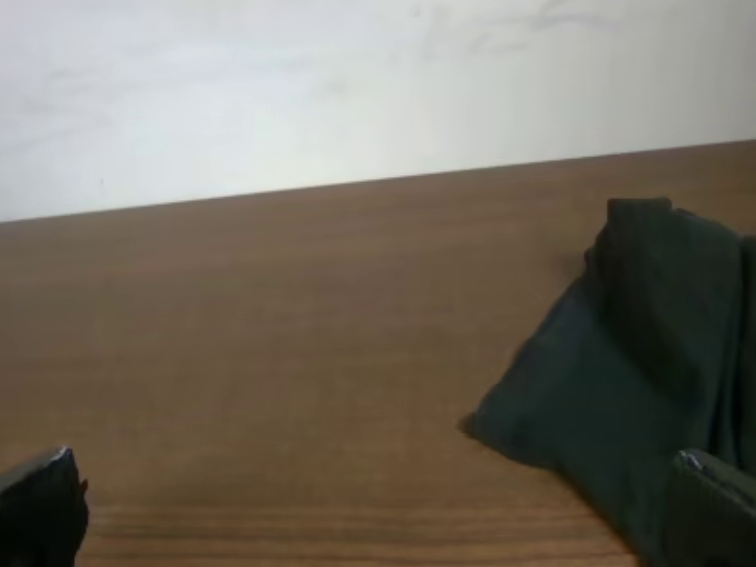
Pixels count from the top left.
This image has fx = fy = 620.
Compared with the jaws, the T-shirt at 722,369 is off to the right.
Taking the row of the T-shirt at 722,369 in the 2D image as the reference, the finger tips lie below it.
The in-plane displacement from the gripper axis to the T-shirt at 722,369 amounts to 17.7 cm right and 11.2 cm down.
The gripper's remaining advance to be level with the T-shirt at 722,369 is 18.8 cm.
